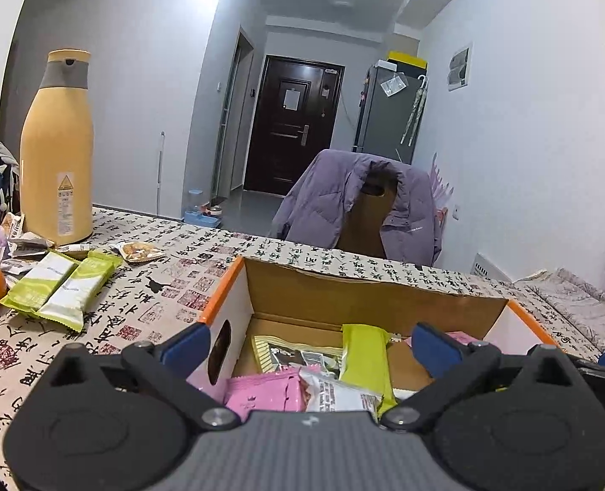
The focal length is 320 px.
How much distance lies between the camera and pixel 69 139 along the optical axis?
0.360 metres

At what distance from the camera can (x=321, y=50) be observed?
4057 mm

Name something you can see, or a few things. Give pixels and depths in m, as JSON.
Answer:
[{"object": "purple jacket", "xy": [330, 197], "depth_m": 1.108}, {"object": "table", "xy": [154, 300], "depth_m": 0.334}, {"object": "lime-green bar", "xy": [363, 359], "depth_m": 0.246}, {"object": "silver-white packet", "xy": [340, 395], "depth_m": 0.169}, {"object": "cardboard box", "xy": [374, 293], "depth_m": 0.331}, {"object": "pink packet", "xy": [264, 393], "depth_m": 0.197}]

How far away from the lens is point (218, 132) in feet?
10.666

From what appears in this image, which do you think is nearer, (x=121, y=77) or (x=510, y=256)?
(x=510, y=256)

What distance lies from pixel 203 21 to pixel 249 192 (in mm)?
2737

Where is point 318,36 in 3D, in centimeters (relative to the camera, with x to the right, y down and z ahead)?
(21.6, -311.1, 394.9)

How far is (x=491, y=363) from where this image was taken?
76 millimetres

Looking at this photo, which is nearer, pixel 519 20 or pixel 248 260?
pixel 248 260

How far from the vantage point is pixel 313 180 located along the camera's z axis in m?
1.130

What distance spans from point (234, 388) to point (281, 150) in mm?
4653

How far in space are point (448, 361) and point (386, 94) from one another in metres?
3.068

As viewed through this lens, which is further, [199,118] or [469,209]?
[199,118]

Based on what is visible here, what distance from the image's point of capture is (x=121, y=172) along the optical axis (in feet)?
8.274

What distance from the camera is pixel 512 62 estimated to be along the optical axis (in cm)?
117.3

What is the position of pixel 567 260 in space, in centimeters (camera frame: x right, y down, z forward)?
(91.0, 5.0, 80.3)

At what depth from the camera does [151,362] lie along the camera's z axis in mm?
79

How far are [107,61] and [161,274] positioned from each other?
300.3 cm
